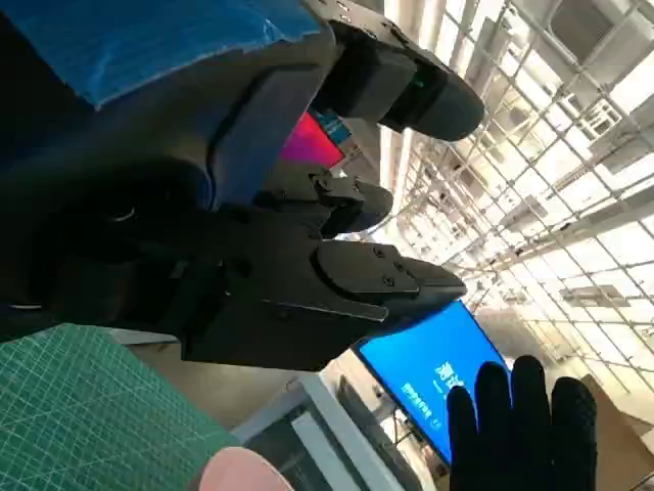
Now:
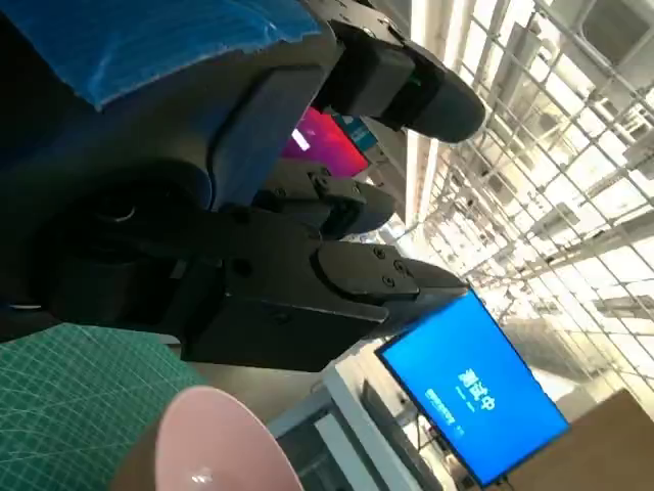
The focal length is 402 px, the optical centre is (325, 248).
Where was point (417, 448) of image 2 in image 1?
[394, 442]
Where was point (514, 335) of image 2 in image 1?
[486, 325]
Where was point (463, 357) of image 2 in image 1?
[440, 351]
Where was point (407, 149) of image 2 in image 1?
[380, 143]
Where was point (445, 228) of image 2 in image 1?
[418, 221]
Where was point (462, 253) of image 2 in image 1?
[435, 245]
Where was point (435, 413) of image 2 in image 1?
[413, 408]
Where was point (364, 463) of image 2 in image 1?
[342, 461]
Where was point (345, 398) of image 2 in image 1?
[323, 395]
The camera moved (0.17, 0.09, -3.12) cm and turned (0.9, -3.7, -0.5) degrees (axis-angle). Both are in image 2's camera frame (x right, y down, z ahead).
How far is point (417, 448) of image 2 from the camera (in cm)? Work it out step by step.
Same point in image 1: (394, 442)
Lens distortion: small
With the camera's turn undone = (394, 442) rotated by (-0.9, 3.7, 0.5) degrees = (420, 453)
Disparity in y = 453 - 448 = 5 px, too small to triangulate
Estimated depth ≈ 127.2 cm
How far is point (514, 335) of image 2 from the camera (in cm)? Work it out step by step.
Same point in image 1: (486, 325)
Lens distortion: small
With the camera's turn undone = (486, 325) rotated by (-0.9, 3.7, 0.5) degrees = (517, 335)
Disparity in x = 517 - 514 = 3 px, too small to triangulate
Estimated depth ≈ 494.2 cm
